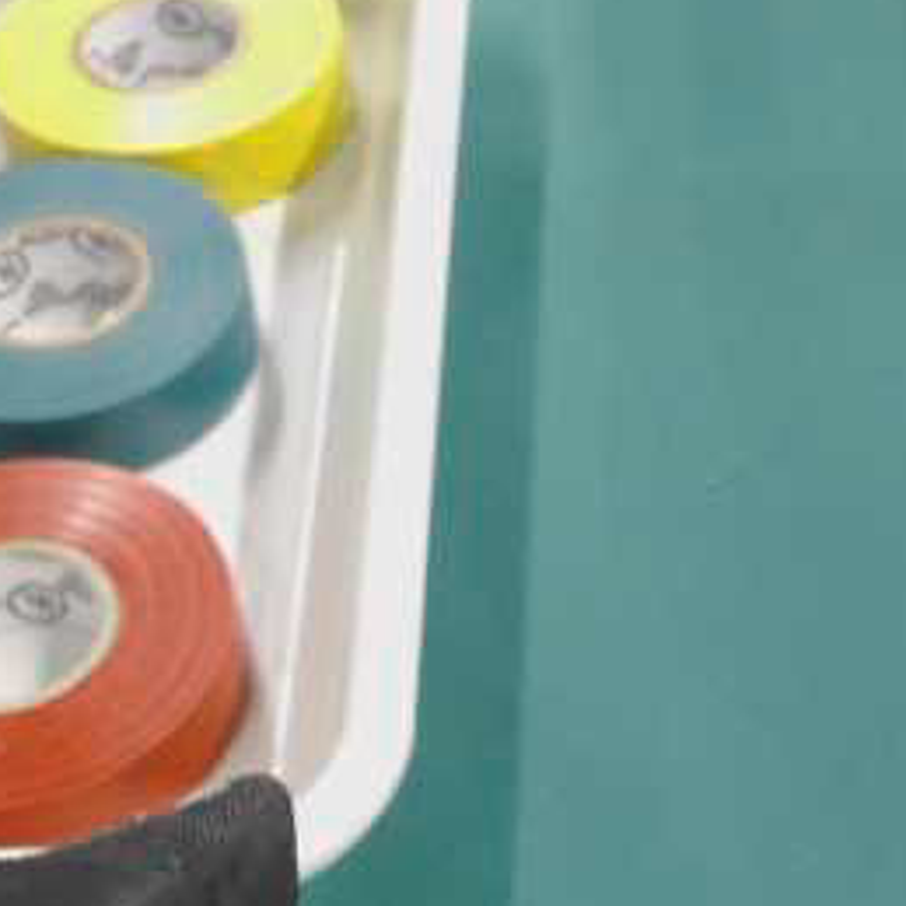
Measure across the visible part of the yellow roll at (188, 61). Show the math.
Physical span ≈ 7.6 cm
Edges: (2, 15), (344, 101)
Apparent span = sqrt((344 - 2)^2 + (101 - 15)^2) = 353 px
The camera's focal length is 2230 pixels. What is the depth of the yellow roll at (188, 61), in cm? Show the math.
Depth = focal length * physical span / apparent span = 2230 * 7.6 / 353 = 48.0 cm
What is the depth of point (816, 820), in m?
0.36
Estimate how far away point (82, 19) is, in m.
0.47
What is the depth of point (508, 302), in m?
0.44
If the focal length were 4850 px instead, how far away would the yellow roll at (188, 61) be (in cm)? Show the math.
Depth = focal length * physical span / apparent span = 4850 * 7.6 / 353 = 104.4 cm
